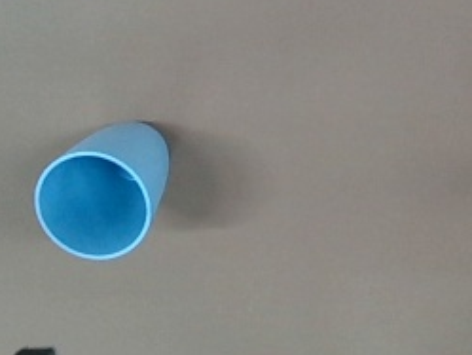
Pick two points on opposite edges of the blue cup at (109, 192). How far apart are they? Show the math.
Actual size ≈ 10.3 cm
Endpoints: (49, 237), (167, 151)
Size in the image = sqrt((167 - 49)^2 + (237 - 151)^2) = 146 px
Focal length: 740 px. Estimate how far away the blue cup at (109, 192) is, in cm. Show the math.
Depth = focal length * actual size / size in the image = 740 * 10.3 / 146 = 52.2 cm
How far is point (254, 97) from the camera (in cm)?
56.9
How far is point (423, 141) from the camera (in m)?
0.574
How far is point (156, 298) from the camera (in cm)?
62.2
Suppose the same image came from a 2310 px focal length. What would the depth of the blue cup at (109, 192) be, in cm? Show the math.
Depth = focal length * actual size / size in the image = 2310 * 10.3 / 146 = 163.0 cm
